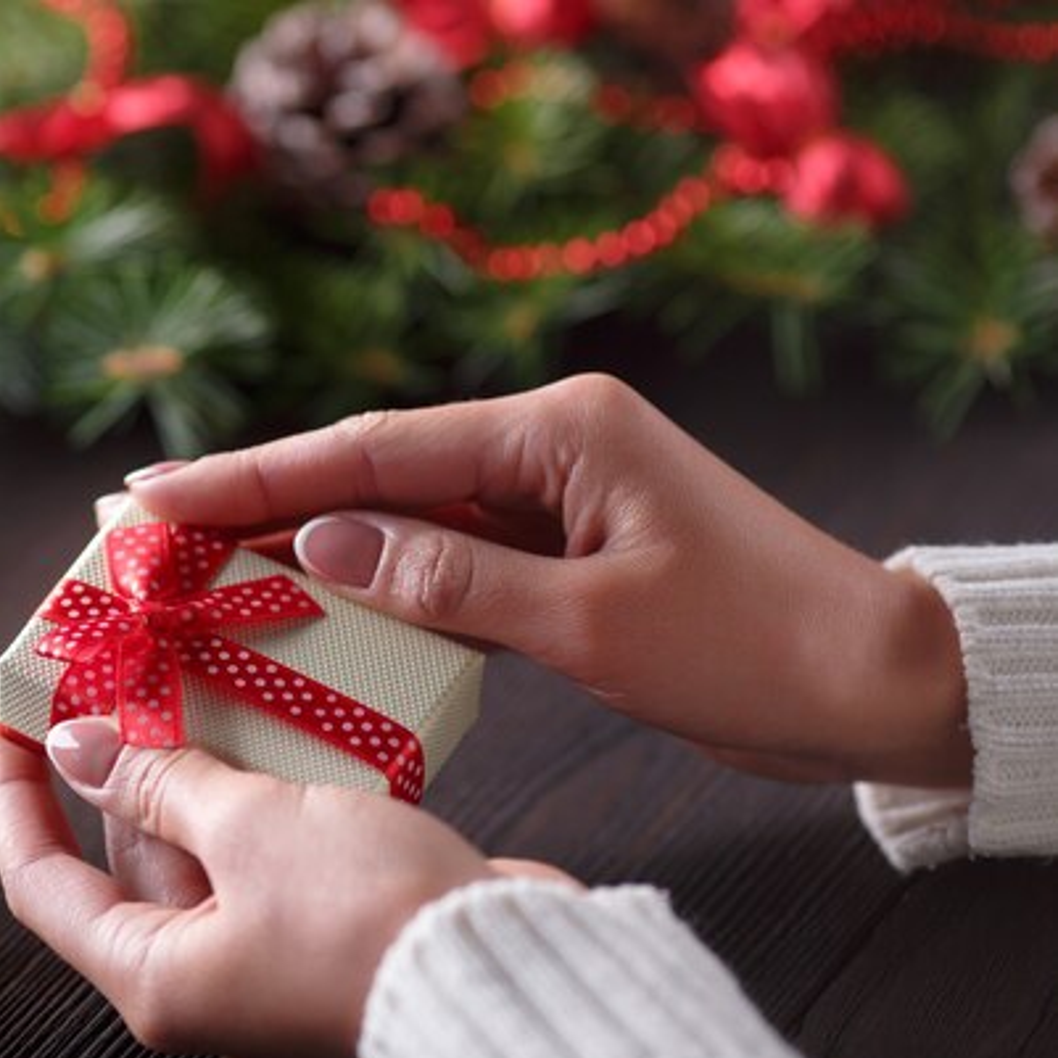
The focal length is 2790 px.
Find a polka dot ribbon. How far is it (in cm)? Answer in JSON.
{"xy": [191, 639], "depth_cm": 51.6}
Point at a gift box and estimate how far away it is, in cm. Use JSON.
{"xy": [236, 663], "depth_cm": 51.2}
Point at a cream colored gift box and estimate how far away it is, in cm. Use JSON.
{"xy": [310, 647], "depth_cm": 51.4}
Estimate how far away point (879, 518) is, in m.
0.631
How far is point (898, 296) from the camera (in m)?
0.672
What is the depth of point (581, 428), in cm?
52.2
